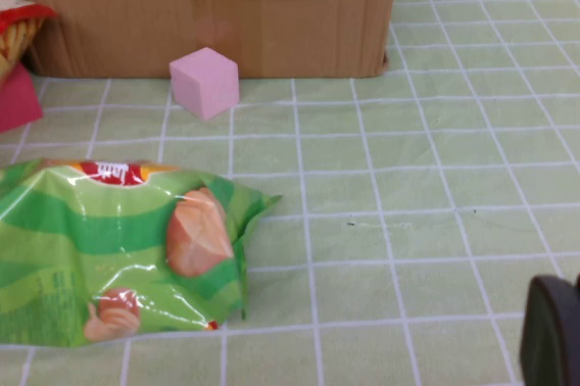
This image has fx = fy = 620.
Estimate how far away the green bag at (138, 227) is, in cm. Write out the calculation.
Real size ≈ 8.9 cm
Edges: (137, 331), (140, 162)
Size in the image = √((140 − 137)² + (331 − 162)²) = 169 px
Distance = focal length × real size / size in the image = 620 × 8.9 / 169 = 32.7 cm
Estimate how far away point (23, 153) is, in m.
0.431
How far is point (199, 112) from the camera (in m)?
0.466
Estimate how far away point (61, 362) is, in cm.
31.9
